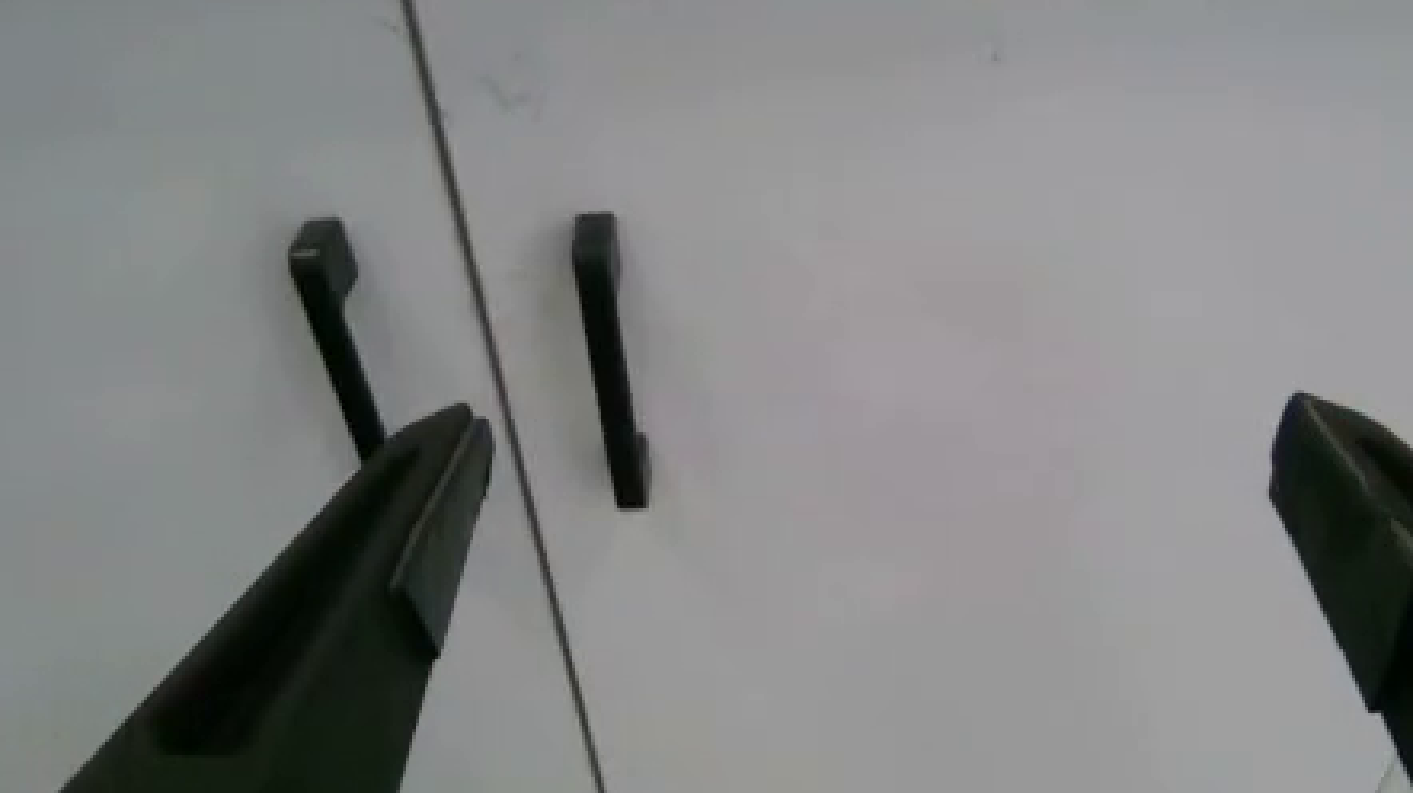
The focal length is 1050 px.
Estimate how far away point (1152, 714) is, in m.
0.454
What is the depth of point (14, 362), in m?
0.337
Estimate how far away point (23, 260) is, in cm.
31.7
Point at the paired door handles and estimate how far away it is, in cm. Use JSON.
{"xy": [608, 362], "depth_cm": 31.5}
